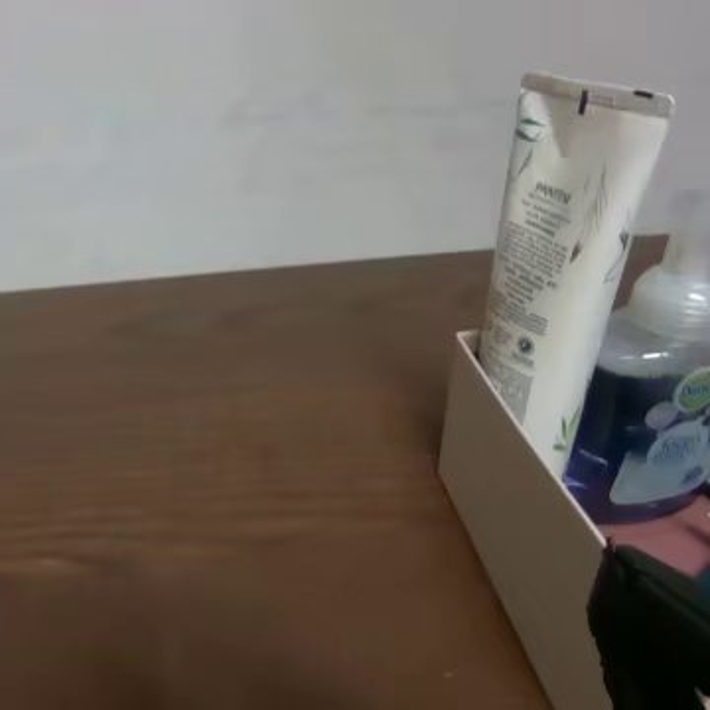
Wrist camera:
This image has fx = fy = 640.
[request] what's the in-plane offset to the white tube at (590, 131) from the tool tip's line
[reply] The horizontal and vertical correction to target the white tube at (590, 131) is 11.7 cm right and 4.4 cm up.
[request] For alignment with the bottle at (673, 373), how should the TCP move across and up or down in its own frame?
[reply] In gripper coordinates, pointing the fingers straight at the bottle at (673, 373) calls for a shift of 17.6 cm right and 5.7 cm down.
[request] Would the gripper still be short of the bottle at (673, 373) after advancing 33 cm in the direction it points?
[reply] No.
